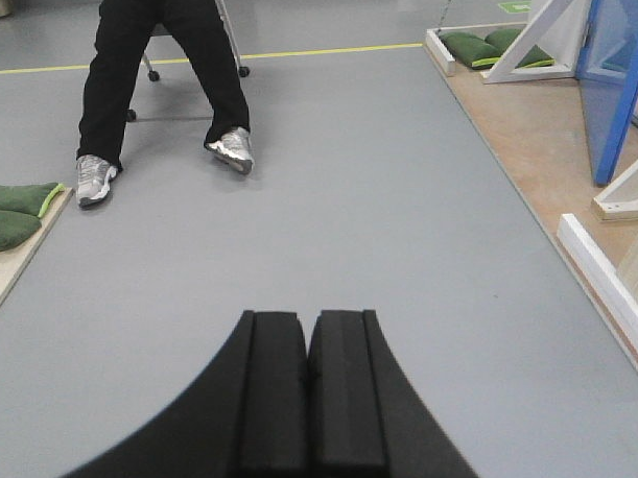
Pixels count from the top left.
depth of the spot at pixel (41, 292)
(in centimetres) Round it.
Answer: about 145cm
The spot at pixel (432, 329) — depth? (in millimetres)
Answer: about 1268mm
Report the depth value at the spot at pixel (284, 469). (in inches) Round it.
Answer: about 4in
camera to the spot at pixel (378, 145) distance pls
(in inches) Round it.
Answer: about 80in
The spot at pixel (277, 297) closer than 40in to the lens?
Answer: no
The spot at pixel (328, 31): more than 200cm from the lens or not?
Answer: yes
